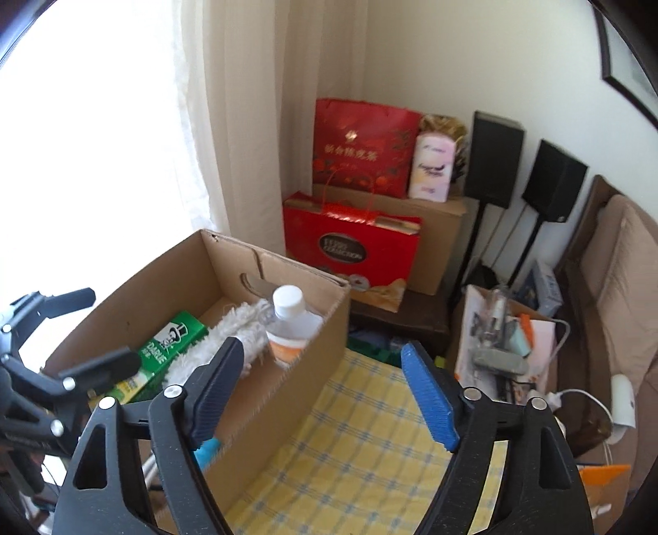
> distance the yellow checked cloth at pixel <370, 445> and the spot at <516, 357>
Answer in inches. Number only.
17.1
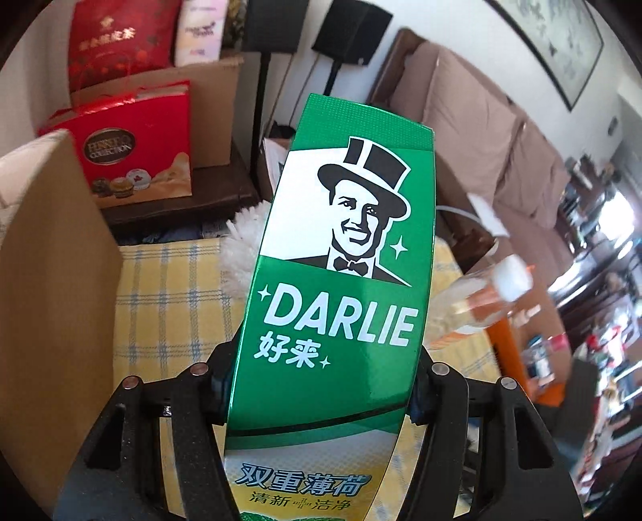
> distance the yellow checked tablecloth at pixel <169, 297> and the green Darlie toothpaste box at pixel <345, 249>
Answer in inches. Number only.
7.2
